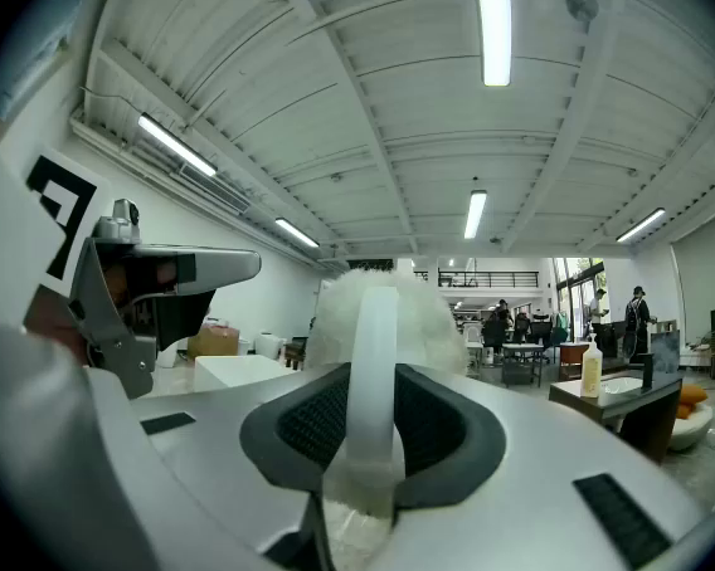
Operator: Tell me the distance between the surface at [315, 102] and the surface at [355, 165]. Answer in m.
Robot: Approximately 0.88 metres
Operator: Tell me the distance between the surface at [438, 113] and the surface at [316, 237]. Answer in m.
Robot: Approximately 3.62 metres
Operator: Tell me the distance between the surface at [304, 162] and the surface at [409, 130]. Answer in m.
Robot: Approximately 1.34 metres
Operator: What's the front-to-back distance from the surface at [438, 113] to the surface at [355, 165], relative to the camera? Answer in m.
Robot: Approximately 0.85 metres
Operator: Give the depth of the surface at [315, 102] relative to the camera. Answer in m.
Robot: Approximately 1.27 metres
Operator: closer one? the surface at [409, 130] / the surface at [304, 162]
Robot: The surface at [409, 130]
